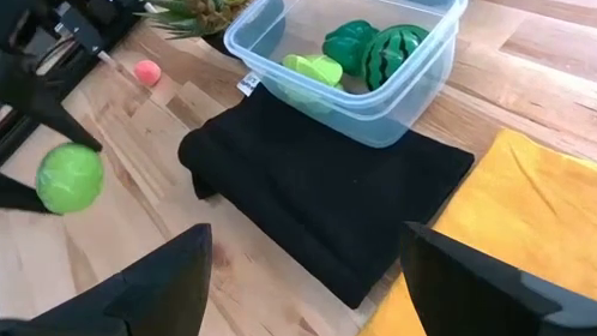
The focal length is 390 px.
Sliding the camera sideways to get the yellow cloth at (x=547, y=209) out of the shot quickest, which way should it move, right or left?
Answer: Left
Suppose the image is mirrored so that its top and bottom trade places. Is the yellow cloth at (x=547, y=209) then on the right or left side?
Answer: Right
